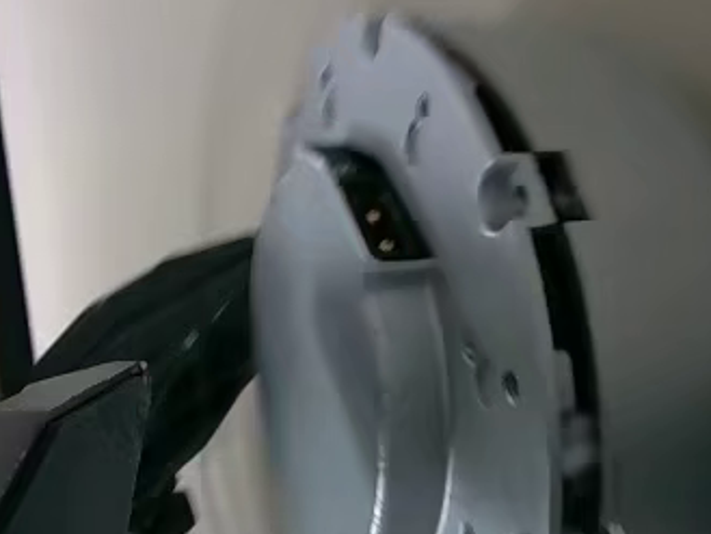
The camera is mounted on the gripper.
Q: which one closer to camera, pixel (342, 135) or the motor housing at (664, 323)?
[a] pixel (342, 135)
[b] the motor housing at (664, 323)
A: b
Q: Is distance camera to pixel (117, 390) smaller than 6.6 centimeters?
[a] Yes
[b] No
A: b
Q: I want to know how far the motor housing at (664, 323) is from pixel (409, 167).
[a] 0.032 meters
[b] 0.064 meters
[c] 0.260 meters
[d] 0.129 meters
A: a
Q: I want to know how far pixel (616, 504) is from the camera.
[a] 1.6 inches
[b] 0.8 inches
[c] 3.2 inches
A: c
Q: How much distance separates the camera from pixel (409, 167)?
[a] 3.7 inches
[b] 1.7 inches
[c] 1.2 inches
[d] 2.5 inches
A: a
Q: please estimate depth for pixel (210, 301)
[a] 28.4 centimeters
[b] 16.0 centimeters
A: b
